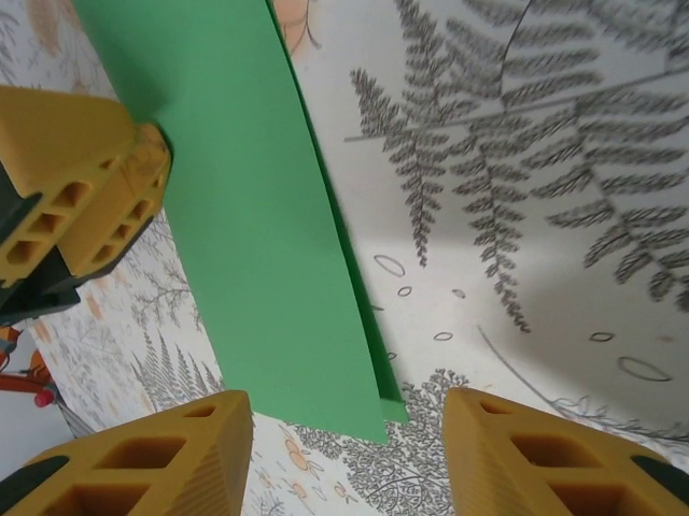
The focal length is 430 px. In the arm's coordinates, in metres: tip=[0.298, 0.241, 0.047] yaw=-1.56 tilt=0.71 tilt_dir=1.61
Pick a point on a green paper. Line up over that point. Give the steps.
Green paper: pixel (197, 69)
Spot straight below the gripper: (426, 339)
Error right in the picture ≈ -0.086 m
Error up in the picture ≈ 0.065 m
Picture right, in the arm's axes = (cos(yaw), sin(yaw)) = (cos(-1.56), sin(-1.56)) = (0.011, -1.000)
Picture up, in the arm's axes = (-sin(yaw), cos(yaw)) = (1.000, 0.011)
Move = error right × picture right + error up × picture up = -0.086 × (0.011, -1.000) + 0.065 × (1.000, 0.011) = (0.064, 0.087) m
Target = tip + move = (0.298, 0.241) + (0.064, 0.087) = (0.362, 0.328) m
Length of the move = √(0.064² + 0.087²) = 0.108 m
Lined up before the move (within 0.02 m)? 0.108 ≥ 0.02, so no
